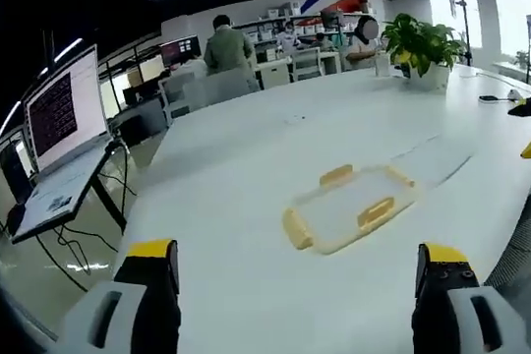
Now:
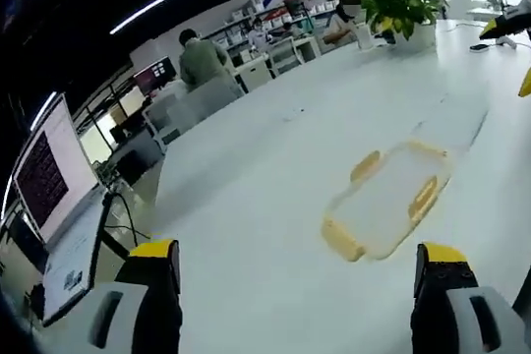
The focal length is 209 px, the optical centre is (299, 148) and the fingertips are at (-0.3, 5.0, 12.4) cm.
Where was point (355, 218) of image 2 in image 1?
[314, 215]
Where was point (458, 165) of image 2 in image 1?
[423, 196]
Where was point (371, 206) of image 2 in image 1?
[330, 209]
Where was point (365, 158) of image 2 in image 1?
[337, 168]
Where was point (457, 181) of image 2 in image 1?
[417, 209]
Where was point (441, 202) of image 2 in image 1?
[394, 221]
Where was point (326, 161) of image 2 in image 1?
[307, 164]
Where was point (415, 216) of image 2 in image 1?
[364, 226]
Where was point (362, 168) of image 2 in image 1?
[333, 176]
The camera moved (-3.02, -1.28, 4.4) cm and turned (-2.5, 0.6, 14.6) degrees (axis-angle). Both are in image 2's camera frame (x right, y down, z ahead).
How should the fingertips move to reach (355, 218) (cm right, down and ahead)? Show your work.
Match in image 1: (314, 215)
Lens distortion: too large to triangulate
Depth by eye ≈ 24.7 cm
Right of the camera ≈ 7.1 cm
Down from the camera ≈ 8.8 cm
From the fingertips = (right, down, depth) − fingertips = (7.1, 8.8, 24.7) − (-0.3, 5.0, 12.4) = (7.4, 3.8, 12.3) cm
Is that point where the fingertips would close? no
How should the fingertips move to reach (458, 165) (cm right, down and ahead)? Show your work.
Match in image 1: (423, 196)
Lens distortion: too large to triangulate
Depth by eye ≈ 23.2 cm
Right of the camera ≈ 22.6 cm
Down from the camera ≈ 2.5 cm
From the fingertips = (right, down, depth) − fingertips = (22.6, 2.5, 23.2) − (-0.3, 5.0, 12.4) = (22.9, -2.5, 10.8) cm
Is that point where the fingertips would close? no
